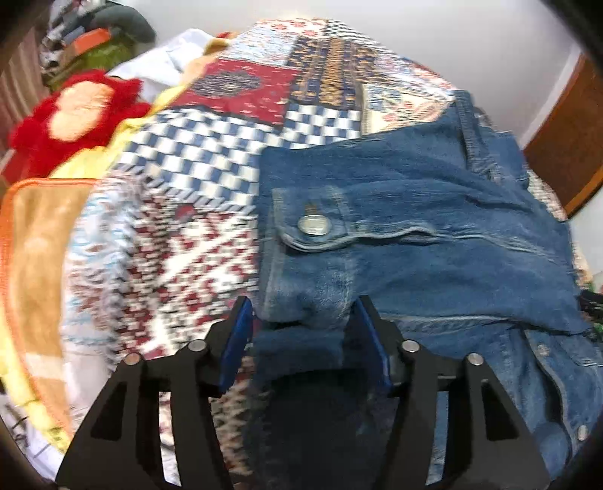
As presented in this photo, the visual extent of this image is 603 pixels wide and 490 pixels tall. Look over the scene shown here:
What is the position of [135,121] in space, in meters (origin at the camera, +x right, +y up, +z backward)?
(-0.258, 0.187, -0.253)

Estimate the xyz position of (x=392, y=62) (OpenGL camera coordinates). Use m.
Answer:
(0.218, 0.435, -0.403)

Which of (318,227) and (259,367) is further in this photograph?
(318,227)

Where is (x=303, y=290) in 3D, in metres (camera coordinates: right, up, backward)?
(0.001, -0.028, -0.132)

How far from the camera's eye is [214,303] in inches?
6.23

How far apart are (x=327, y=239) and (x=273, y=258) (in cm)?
3.6

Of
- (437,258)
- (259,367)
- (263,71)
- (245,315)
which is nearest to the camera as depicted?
(245,315)

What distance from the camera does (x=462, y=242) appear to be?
0.515ft

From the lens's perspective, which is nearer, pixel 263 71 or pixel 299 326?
pixel 299 326

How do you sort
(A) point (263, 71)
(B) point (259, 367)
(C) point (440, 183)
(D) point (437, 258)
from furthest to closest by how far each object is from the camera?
(A) point (263, 71) → (C) point (440, 183) → (D) point (437, 258) → (B) point (259, 367)

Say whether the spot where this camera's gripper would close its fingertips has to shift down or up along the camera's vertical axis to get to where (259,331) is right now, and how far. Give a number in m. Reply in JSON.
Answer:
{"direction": "down", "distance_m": 0.020}

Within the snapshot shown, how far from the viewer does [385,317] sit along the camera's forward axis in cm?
12.7

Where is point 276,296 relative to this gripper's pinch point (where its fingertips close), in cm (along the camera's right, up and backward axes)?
(-1.5, 0.3, -0.1)

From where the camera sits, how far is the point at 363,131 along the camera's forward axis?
0.797 ft

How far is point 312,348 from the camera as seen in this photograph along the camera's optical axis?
124 mm

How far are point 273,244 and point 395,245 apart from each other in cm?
8.4

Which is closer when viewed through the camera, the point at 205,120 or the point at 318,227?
the point at 318,227

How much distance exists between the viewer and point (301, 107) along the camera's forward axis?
0.247 meters

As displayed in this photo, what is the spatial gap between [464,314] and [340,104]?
0.260 meters

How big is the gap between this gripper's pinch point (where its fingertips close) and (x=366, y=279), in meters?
0.043

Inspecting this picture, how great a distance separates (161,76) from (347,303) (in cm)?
63.9

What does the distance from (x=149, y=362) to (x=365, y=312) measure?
0.092 metres

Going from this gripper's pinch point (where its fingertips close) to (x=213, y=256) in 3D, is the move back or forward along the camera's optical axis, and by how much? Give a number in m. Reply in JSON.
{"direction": "forward", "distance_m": 0.045}

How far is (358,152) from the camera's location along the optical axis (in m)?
0.203

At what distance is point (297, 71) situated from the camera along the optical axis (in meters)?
0.320

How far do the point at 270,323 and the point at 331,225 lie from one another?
0.075 m

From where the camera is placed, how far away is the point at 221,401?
12.7cm
